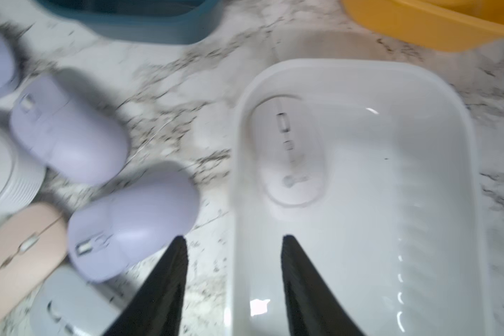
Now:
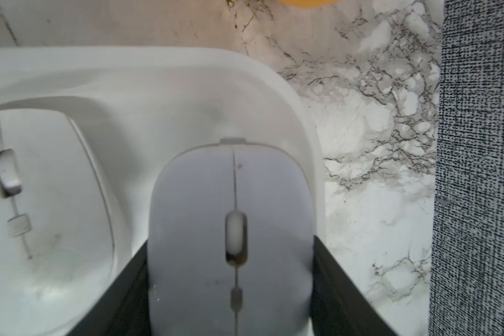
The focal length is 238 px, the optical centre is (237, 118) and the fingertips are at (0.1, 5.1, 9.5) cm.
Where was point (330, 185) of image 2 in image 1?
[485, 198]
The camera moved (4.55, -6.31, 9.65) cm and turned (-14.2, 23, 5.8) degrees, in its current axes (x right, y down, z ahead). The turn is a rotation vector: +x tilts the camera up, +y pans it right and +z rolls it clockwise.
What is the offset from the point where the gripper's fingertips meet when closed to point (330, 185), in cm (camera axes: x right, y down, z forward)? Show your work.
Same point in image 1: (485, 198)
Lens distortion: small
Corrected for the turn = (485, 198) rotated by (14.2, -23, -5.8) degrees = (337, 110)
Parallax in y = 110 − 185 = -75 px
Pixels from centre = 110 − 118 = -8 px
Depth = (focal length × move down − pixels from centre × move ahead) / parallax = (238 × (-6.31) − (-8) × 9.65) / (-75) = (-1501.78 − (-77.2)) / (-75) = -1424.58 / (-75) = 19.0 cm
Right of the camera ≈ 7.5 cm
Down from the camera ≈ 4.9 cm
From the fingertips = (right, down, depth) − fingertips = (7.5, 4.9, 19.0) − (0.1, 5.1, 9.5) = (7.4, -0.2, 9.5) cm
Between the fingers? no
